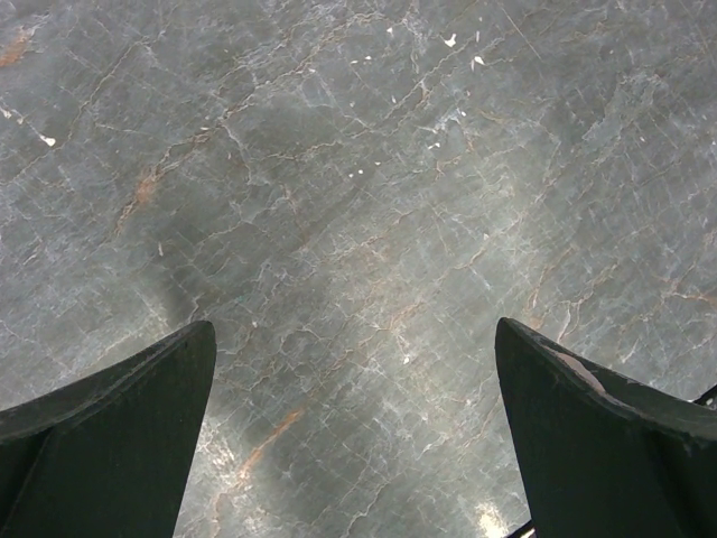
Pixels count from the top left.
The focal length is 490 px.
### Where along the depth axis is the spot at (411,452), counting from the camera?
33.7 cm

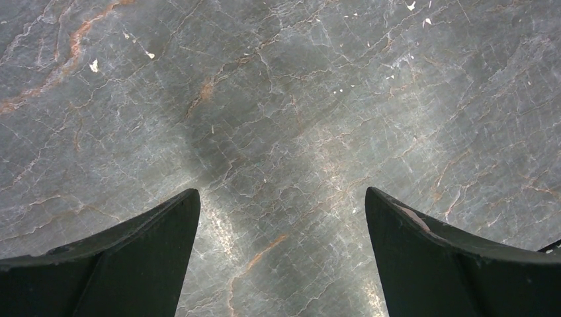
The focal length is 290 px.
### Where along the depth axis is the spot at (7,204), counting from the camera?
24.7 cm

